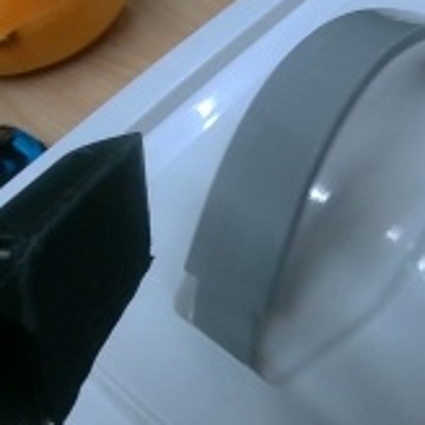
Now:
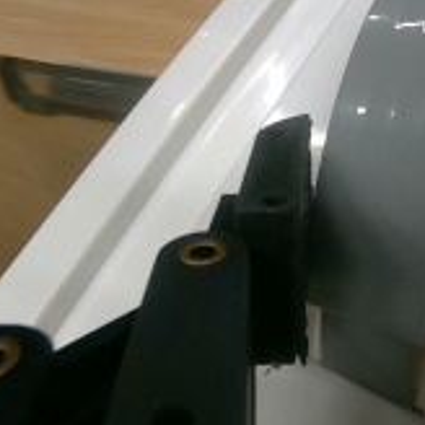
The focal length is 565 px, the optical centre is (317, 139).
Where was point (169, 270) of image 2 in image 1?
on the gripper
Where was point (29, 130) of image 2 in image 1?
hidden
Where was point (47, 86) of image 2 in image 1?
out of view
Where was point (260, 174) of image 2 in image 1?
on the gripper
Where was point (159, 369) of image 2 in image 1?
on the gripper
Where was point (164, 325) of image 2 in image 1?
on the gripper
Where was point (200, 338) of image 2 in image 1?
on the gripper
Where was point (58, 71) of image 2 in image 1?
out of view
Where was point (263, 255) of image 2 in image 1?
on the gripper
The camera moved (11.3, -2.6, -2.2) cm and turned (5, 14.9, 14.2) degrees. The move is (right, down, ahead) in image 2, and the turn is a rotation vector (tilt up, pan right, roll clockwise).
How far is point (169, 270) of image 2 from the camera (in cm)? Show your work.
In image 1: it moves with the camera, so can't triangulate
Depth by eye ≈ 6.8 cm
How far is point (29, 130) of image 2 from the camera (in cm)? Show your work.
In image 1: hidden, so can't triangulate
Depth by eye ≈ 42.3 cm
